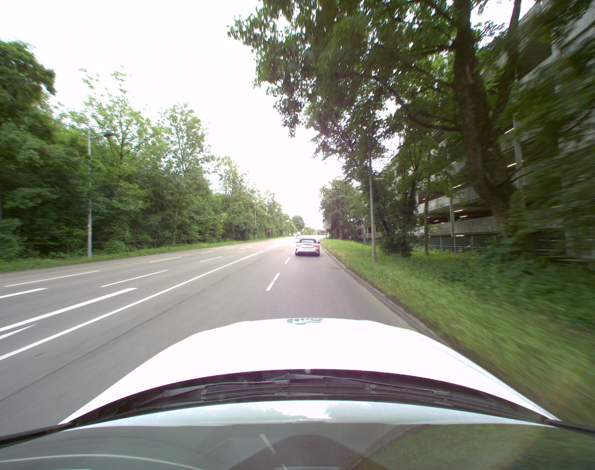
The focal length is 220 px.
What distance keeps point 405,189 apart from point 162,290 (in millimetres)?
16028

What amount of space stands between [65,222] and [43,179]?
2.56m

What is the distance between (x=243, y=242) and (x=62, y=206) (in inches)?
1112

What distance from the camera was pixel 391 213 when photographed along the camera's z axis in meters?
16.0

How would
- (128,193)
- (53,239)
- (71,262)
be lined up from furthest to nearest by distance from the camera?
(128,193) > (53,239) > (71,262)

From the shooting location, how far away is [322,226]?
5261cm

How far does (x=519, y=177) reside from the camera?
156 inches

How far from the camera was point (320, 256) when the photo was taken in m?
16.7

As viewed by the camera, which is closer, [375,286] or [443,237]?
[375,286]

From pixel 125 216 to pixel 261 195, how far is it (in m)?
44.7

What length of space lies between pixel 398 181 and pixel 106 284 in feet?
55.0

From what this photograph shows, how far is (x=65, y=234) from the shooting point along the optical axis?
13448 millimetres

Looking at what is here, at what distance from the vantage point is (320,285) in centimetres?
699

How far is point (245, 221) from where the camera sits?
42050 millimetres

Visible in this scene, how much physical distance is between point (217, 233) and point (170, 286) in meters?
27.5

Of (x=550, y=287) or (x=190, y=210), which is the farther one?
(x=190, y=210)

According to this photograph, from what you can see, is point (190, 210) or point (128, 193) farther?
point (190, 210)

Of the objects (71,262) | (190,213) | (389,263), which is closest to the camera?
(389,263)

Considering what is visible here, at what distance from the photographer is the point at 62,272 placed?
974 centimetres

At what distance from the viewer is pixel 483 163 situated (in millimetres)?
7183

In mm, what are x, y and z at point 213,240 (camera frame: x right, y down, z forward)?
(-12965, 935, 32569)

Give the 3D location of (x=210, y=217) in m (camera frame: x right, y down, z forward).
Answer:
(-13.06, -2.24, 31.93)

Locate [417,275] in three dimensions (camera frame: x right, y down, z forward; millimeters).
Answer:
(3179, 1135, 6123)
